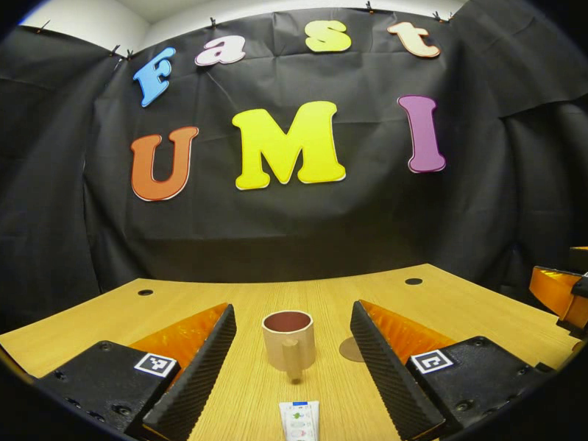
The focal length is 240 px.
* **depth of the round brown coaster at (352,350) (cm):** 32.0
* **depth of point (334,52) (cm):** 67.7
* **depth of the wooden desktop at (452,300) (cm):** 41.2
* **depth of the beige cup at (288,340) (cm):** 26.6
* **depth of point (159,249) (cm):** 72.2
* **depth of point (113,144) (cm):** 67.5
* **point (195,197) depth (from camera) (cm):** 71.7
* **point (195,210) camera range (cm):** 71.7
